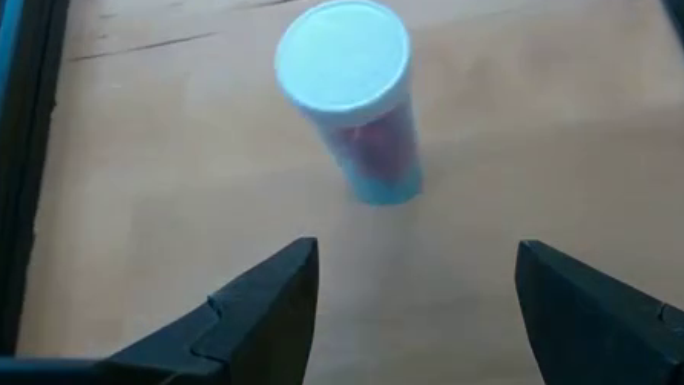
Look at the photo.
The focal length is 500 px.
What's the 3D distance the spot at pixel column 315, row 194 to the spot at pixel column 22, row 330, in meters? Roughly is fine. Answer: 0.10
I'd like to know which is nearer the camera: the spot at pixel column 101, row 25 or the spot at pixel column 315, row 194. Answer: spot at pixel column 315, row 194
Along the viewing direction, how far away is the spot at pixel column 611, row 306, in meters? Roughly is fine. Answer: 0.07
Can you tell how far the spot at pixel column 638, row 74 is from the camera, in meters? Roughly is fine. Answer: 0.14
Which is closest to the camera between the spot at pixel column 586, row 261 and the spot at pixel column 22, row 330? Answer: spot at pixel column 586, row 261
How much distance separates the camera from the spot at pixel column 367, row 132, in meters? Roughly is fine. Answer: 0.10
